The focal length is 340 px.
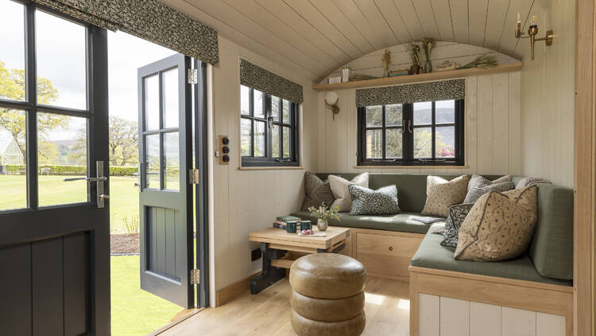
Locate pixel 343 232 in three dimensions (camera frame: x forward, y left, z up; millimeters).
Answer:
(3051, -410, -574)

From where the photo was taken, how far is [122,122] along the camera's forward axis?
5.16m

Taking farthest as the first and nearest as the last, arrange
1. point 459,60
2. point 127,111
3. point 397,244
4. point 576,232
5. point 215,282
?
point 127,111
point 459,60
point 397,244
point 215,282
point 576,232

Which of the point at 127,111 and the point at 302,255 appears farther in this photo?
the point at 127,111

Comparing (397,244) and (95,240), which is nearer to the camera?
(95,240)

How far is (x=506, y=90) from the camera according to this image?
11.7 feet

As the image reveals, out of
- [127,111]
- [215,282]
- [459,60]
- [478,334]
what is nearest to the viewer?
[478,334]

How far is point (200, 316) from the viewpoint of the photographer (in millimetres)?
2473

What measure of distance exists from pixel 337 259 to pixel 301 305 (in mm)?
371

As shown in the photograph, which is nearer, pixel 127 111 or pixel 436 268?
pixel 436 268

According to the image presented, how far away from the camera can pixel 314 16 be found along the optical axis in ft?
9.68

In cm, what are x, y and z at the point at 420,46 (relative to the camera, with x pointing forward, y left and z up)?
(392, -142, 140)

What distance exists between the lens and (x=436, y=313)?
184cm

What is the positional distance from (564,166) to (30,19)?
278 centimetres

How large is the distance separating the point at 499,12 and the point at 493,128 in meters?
1.25

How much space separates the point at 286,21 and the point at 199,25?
0.78m

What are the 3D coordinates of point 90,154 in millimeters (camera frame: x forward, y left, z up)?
(1919, 1169, 79)

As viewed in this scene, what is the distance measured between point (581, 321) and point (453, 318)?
1.76 feet

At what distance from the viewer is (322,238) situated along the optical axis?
2.74 m

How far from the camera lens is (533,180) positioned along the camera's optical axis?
223 centimetres

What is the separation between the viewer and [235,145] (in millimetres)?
2906

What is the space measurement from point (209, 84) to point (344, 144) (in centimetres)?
217

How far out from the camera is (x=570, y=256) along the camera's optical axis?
1556mm
